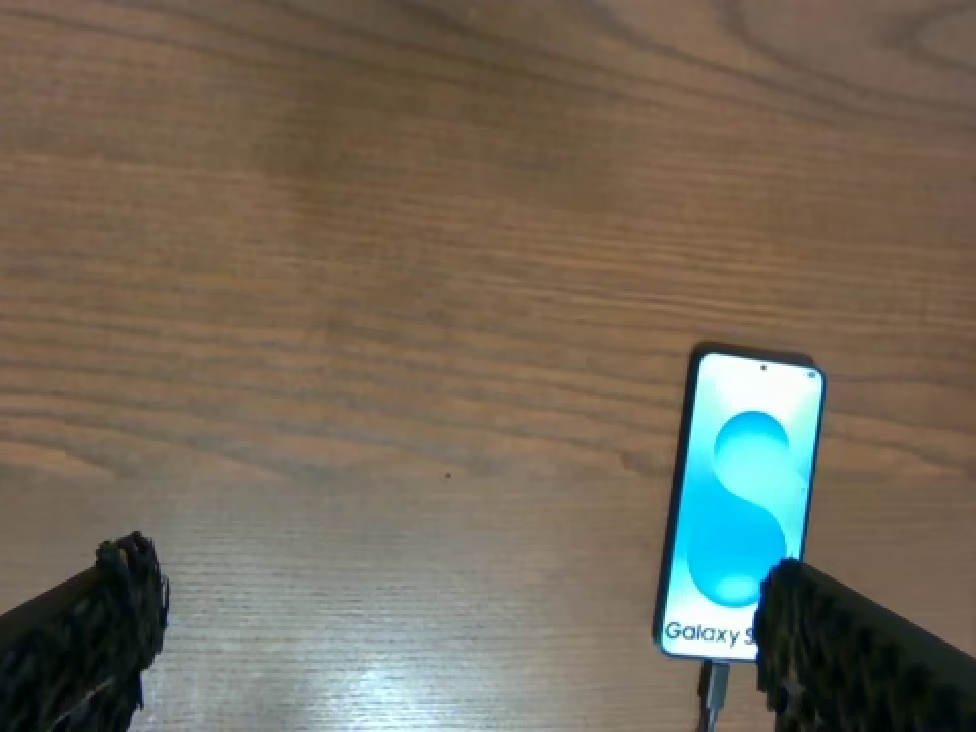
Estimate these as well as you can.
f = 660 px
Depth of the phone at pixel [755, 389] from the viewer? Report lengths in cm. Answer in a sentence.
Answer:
The distance from the camera to the phone at pixel [755, 389] is 34.2cm.
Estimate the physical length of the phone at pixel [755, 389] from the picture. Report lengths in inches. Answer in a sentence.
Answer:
Based on the photo, the length of the phone at pixel [755, 389] is estimated at 6.3in.
